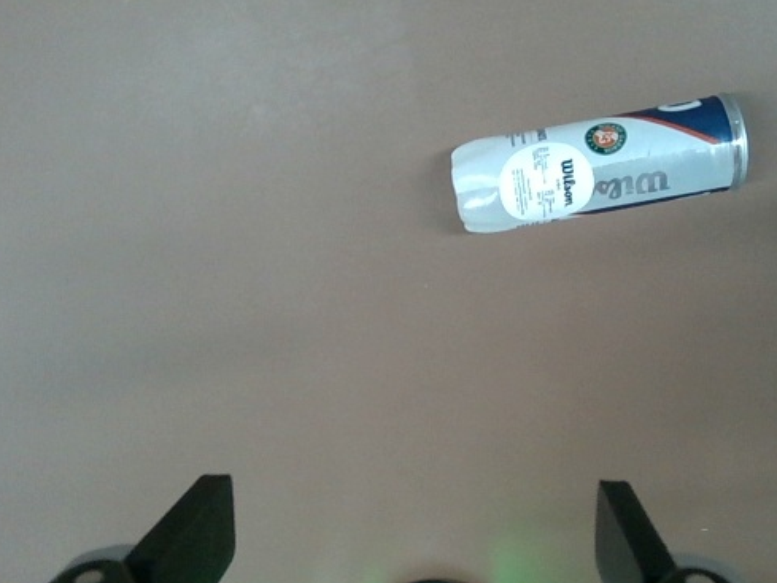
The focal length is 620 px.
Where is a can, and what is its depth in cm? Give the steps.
Position in the image: (663, 153)
Edges: (456, 192), (745, 138)
Size in pixels = √((745 − 456)² + (192 − 138)²) = 294 px
True size ≈ 21.3 cm
Distance from the camera = focal length × true size ÷ size in pixels = 620 × 21.3 ÷ 294 = 44.9 cm
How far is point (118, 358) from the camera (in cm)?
62.2
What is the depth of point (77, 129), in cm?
54.8
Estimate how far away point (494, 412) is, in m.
0.607
